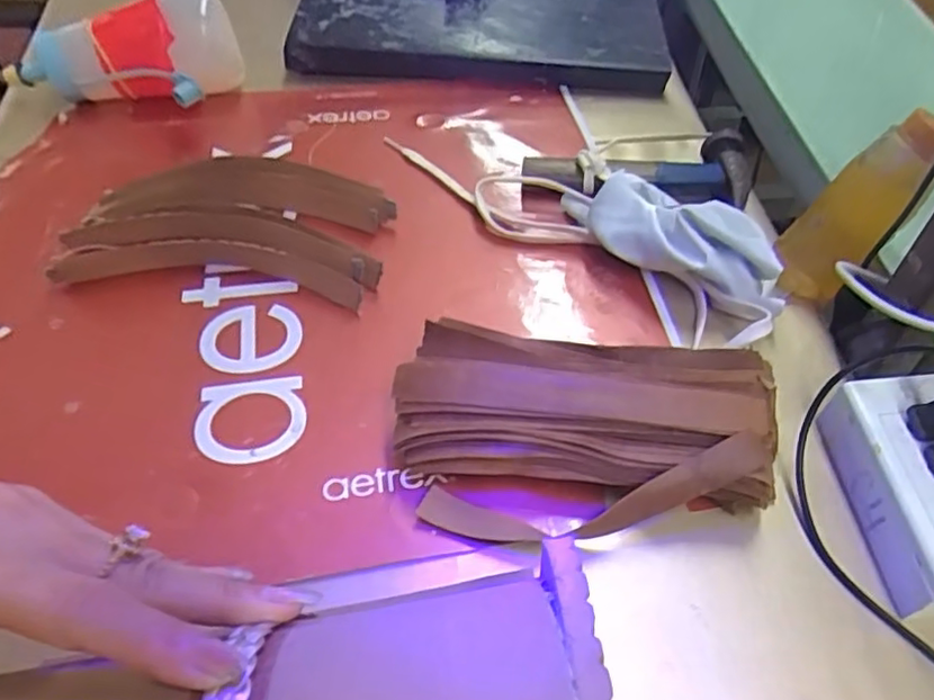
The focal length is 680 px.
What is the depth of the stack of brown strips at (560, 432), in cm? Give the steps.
Endpoints: (393, 419), (775, 460)
Real size ≈ 19.3 cm
Size in pixels = √((775 − 393)² + (460 − 419)²) = 384 px
Distance = focal length × real size ÷ size in pixels = 680 × 19.3 ÷ 384 = 34.2 cm
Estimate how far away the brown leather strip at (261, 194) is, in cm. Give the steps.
Endpoints: (101, 197), (396, 213)
Real size ≈ 19.8 cm
Size in pixels = √((396 − 101)² + (213 − 197)²) = 295 px
Distance = focal length × real size ÷ size in pixels = 680 × 19.8 ÷ 295 = 45.6 cm
